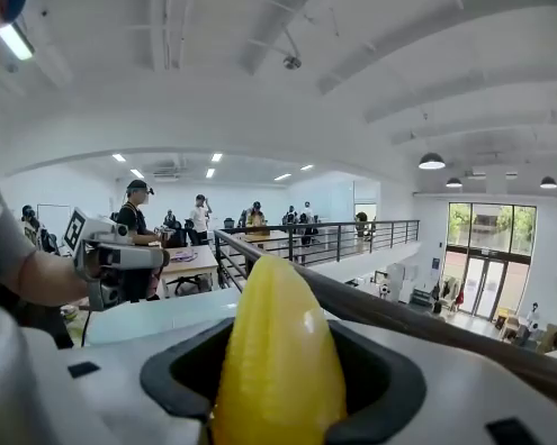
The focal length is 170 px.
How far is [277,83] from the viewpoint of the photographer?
8.516 ft

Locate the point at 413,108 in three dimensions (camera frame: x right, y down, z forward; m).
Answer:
(2.930, -2.579, 2.751)

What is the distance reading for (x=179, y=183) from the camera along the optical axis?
6138 millimetres

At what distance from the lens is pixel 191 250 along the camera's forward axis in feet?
6.67

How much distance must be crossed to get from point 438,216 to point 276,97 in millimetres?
7033

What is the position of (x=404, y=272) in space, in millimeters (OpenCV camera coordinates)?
(5561, 2147, 6210)

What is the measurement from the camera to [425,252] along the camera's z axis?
18.226 ft

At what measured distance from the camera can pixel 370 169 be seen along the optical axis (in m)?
3.85

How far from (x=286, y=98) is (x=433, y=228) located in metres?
6.99

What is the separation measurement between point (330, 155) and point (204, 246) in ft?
9.30

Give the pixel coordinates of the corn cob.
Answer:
[275, 381]

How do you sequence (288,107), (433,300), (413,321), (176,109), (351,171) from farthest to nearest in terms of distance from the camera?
(433,300) → (351,171) → (288,107) → (176,109) → (413,321)

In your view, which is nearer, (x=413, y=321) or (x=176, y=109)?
(x=413, y=321)

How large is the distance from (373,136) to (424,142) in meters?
1.75

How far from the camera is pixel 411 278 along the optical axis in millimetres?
5966

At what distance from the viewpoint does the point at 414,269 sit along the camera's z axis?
5.88 metres

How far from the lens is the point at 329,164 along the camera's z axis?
10.780ft

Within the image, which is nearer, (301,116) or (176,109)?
(176,109)
